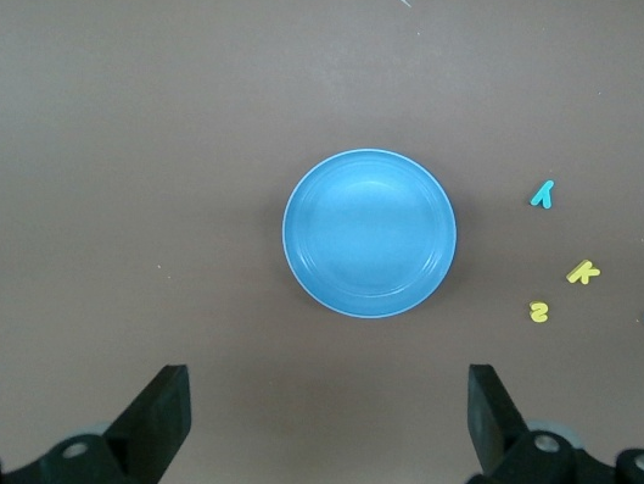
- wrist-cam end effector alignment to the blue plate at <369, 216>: right: 2.0 cm, up: 0.5 cm
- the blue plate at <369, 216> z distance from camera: 55.3 cm
